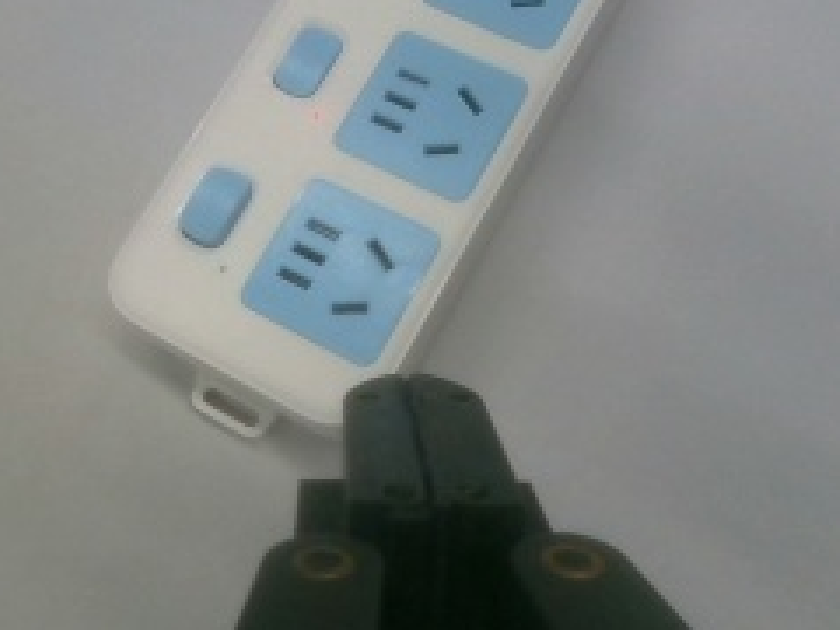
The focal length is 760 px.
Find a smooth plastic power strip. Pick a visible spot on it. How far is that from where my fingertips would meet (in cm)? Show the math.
Where the fingertips would meet: at (398, 429), depth ≈ 11.2 cm
Smooth plastic power strip: at (309, 232), depth ≈ 17.0 cm
Forward = object depth − fingertip depth = 17.0 − 11.2 = 5.8 cm
Right of the fingertips ≈ -1.5 cm
Down from the fingertips ≈ -4.0 cm
Total distance = √(forward² + right² + down²) = √(5.8² + (-1.5)² + (-4.0)²) = 7.2 cm
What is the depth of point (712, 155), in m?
0.193
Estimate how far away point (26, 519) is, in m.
0.193
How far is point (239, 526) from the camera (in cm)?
18.7
